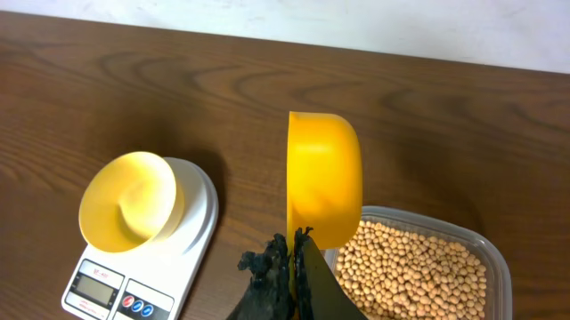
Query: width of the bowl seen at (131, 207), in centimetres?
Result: About 12.2 centimetres.
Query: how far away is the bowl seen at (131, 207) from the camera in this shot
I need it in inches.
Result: About 14.5 inches.
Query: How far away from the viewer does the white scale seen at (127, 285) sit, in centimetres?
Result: About 34.7 centimetres.
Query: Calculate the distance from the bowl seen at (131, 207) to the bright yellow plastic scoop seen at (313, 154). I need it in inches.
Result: About 13.1 inches.
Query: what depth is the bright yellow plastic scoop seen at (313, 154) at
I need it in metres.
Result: About 0.112 metres.
